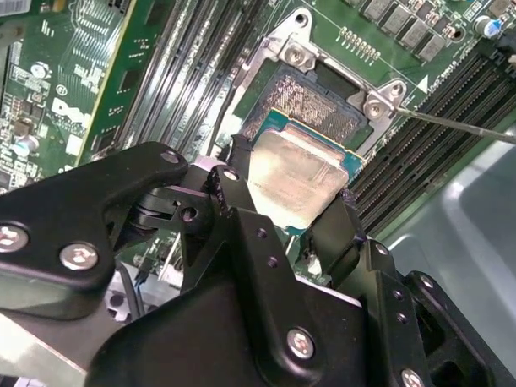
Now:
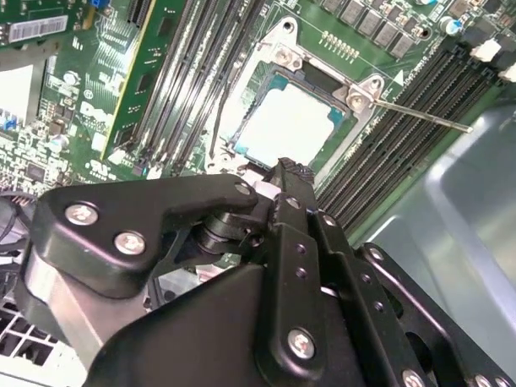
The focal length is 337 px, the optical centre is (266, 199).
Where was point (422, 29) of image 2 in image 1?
[455, 29]
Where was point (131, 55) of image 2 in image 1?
[113, 46]
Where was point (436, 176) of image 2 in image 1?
[454, 193]
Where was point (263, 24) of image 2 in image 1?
[271, 16]
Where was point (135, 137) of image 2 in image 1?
[117, 142]
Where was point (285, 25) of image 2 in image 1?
[298, 18]
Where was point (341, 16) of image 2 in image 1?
[365, 10]
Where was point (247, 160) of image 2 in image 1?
hidden
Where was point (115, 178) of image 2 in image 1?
hidden
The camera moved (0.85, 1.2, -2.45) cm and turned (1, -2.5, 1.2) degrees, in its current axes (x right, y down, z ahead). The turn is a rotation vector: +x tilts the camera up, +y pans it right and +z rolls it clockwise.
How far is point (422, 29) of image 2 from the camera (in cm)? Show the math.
Same point in image 1: (455, 29)
Lens distortion: small
Corrected for the turn = (455, 29) rotated by (-1, 2.5, -1.2) degrees = (469, 28)
Shift in x = 469 - 422 = 47 px
Pixels from centre = 469 - 266 = 203 px
Depth = (focal length × move right - pixels from centre × move ahead) / shift = (337 × 0.85 - 203 × (-2.45)) / 47 = (286.45 - (-497.35)) / 47 = 783.8 / 47 = 16.7 cm
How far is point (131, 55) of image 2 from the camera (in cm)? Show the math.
Same point in image 1: (113, 46)
Lens distortion: small
Corrected for the turn = (113, 46) rotated by (-1, 2.5, -1.2) degrees = (128, 59)
Shift in y = 59 - 55 = 4 px, too small to triangulate
Depth by eye ≈ 18.0 cm
